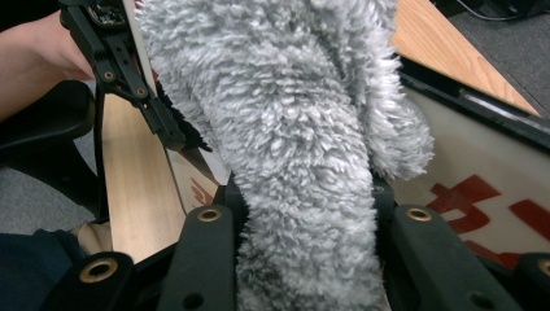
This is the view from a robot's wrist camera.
### Does the gap between the lens and the grey fluffy cloth at (292, 161) exceed 11cm? Return a boolean.
false

### what depth is the point at (400, 132) at
A rough figure will do.
8cm

### At what distance from the camera does the point at (136, 192) appear? A rough figure will do.
40cm

### If I'm looking through this camera, how far away is the point at (383, 127)? A rough figure will do.
8cm

### Estimate the distance between the camera and the point at (243, 106). A rough figure will do.
7cm

### The point at (378, 255): less than 20cm from camera? Return a boolean.
true

